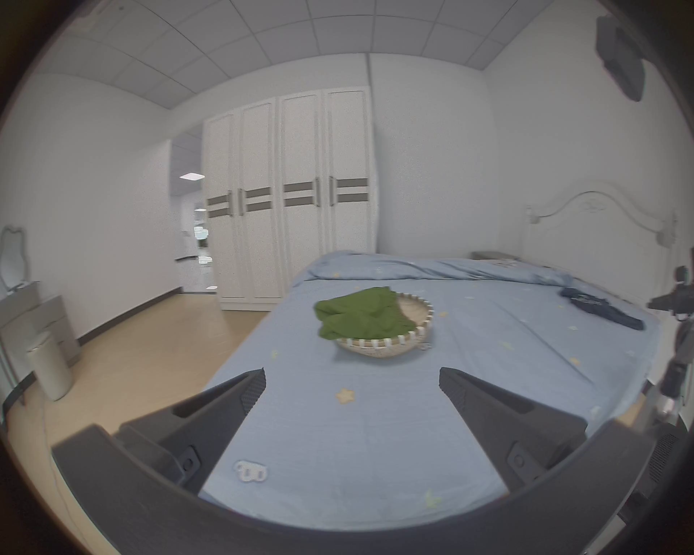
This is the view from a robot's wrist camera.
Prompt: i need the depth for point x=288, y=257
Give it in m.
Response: about 1.56 m

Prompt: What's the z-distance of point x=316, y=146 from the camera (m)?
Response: about 1.30 m

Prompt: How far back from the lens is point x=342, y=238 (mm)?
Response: about 1503 mm

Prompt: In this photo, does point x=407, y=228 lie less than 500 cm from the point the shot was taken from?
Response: yep

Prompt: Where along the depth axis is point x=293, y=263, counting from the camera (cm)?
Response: about 157 cm

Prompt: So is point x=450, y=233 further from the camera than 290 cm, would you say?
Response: nope

